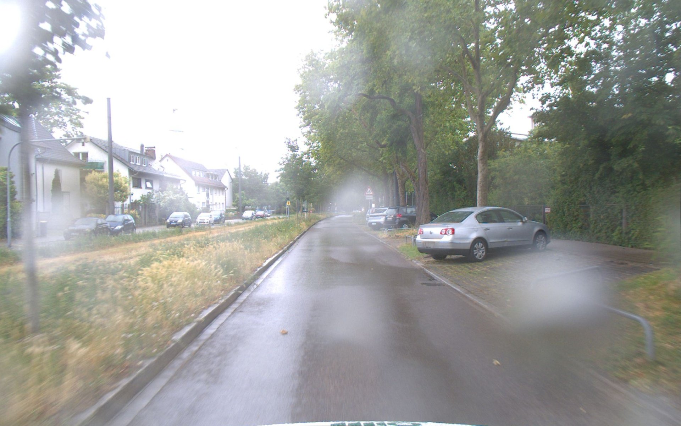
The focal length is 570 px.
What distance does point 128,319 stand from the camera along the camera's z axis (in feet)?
19.0

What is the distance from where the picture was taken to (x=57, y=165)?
57.6 m

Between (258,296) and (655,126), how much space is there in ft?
41.6

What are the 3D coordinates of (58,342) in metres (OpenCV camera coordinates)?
(-2.71, 1.19, 5.40)

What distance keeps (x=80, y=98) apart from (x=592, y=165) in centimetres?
1736

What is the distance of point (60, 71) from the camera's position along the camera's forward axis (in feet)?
17.2

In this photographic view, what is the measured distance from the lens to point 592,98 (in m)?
18.9

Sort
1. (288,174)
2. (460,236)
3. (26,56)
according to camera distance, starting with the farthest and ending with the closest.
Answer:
(288,174)
(460,236)
(26,56)

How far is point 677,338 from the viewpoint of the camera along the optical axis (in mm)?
6278

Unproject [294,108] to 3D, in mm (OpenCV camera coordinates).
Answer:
(-4100, -7646, 45567)

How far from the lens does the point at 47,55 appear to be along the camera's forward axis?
543 centimetres

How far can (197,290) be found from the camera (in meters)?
8.31

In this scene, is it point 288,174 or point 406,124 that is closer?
point 406,124

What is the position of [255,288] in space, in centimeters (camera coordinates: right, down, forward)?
(-181, 152, 1149)

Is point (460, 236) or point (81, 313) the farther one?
point (460, 236)

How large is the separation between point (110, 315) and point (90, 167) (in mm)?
68438

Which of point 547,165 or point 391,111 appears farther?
point 391,111

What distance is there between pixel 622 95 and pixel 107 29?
51.2ft

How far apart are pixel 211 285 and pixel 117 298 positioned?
2.95 meters

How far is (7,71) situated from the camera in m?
5.04

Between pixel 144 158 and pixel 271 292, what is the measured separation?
230ft

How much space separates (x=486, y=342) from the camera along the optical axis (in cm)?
688

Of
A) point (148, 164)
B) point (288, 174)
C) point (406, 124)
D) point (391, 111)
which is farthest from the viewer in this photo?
point (148, 164)
